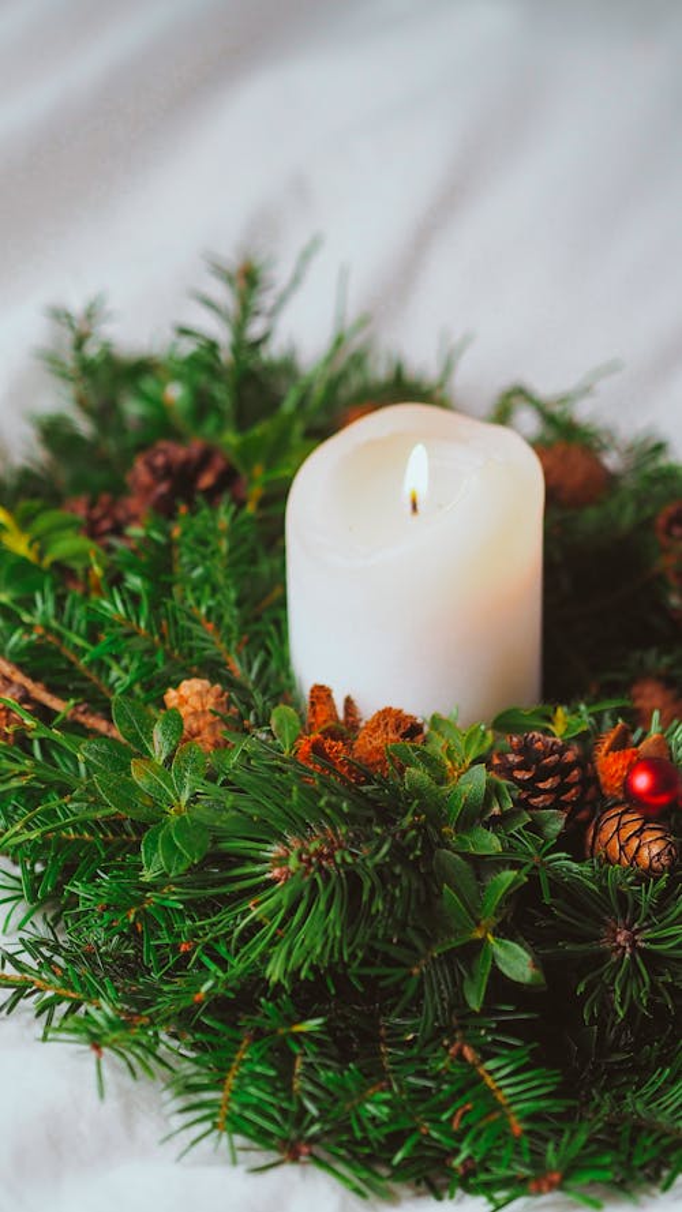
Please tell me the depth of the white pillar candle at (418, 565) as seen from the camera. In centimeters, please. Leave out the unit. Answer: 59.3
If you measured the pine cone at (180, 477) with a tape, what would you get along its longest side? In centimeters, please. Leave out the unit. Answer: 3.5
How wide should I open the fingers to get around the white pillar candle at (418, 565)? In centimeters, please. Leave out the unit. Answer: 7.1
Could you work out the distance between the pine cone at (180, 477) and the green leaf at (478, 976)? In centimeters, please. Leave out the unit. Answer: 23.3
